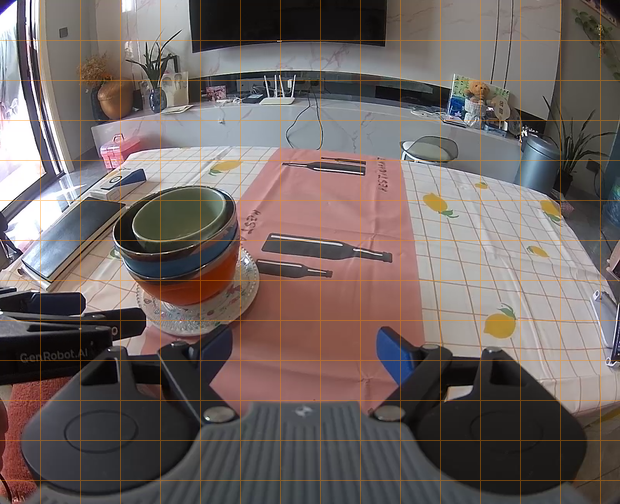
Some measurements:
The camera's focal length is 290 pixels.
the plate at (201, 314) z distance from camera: 1 ft
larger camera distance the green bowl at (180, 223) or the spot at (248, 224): the spot at (248, 224)
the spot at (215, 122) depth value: 5 ft
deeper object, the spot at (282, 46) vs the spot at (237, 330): the spot at (282, 46)
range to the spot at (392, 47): 4 ft
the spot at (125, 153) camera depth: 5 ft
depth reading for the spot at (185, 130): 5 ft
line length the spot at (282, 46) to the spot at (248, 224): 5 ft
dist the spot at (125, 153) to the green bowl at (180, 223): 6 ft
